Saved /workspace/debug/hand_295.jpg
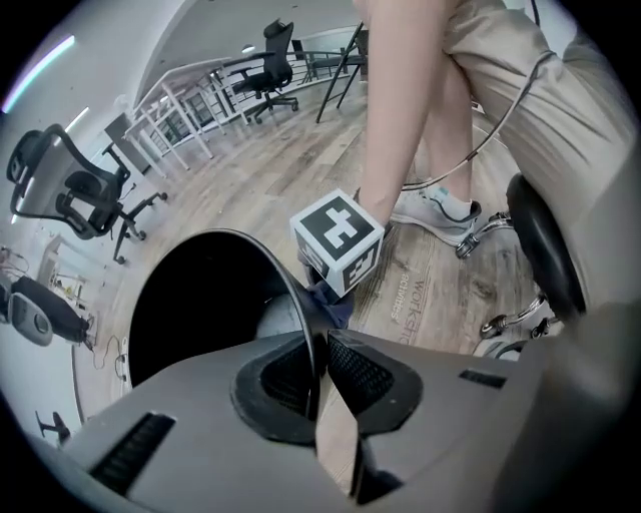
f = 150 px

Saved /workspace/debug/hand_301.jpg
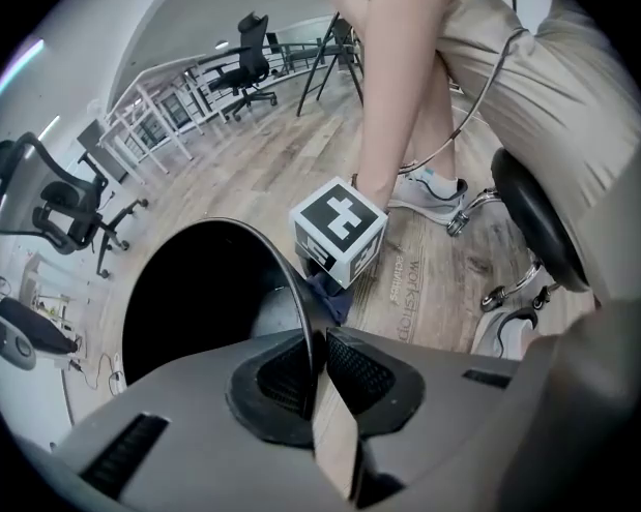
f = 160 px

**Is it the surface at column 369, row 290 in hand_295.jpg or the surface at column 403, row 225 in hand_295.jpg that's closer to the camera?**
Looks like the surface at column 369, row 290 in hand_295.jpg.

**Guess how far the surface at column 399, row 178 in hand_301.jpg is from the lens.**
Roughly 33.6 cm.

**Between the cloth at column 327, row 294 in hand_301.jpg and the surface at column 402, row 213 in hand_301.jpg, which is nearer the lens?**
The cloth at column 327, row 294 in hand_301.jpg is nearer.

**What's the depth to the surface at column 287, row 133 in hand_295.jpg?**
Estimated at 84.0 cm.

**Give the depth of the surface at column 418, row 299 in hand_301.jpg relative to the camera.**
It's roughly 29.4 cm from the lens.

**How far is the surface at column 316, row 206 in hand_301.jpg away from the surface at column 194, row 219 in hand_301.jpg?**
Around 68.0 cm.

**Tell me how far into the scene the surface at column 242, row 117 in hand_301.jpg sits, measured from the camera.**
117.5 cm or so.

